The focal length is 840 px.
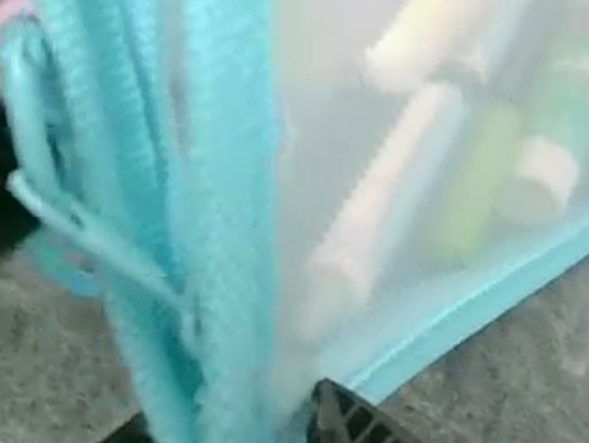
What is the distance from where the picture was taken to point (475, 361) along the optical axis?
228 millimetres

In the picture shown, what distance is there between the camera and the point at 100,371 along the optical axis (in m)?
0.210

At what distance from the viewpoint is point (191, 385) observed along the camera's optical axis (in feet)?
0.348

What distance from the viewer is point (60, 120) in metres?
0.096

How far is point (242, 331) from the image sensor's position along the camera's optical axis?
0.102 metres

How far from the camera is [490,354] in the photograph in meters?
0.229

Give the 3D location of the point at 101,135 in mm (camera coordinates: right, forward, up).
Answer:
(-21, 94, 9)

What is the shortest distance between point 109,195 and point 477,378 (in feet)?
0.512

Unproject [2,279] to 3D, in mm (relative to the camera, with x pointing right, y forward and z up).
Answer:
(-71, 209, -14)

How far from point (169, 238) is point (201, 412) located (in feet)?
0.076

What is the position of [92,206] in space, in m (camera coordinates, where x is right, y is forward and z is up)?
(-0.023, 0.096, 0.002)

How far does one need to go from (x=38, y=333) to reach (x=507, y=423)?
0.126 metres

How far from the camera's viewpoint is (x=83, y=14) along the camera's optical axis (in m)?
0.091

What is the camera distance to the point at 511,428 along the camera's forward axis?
8.93 inches

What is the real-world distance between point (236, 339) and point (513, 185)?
100 millimetres

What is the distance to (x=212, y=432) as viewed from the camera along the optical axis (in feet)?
0.348
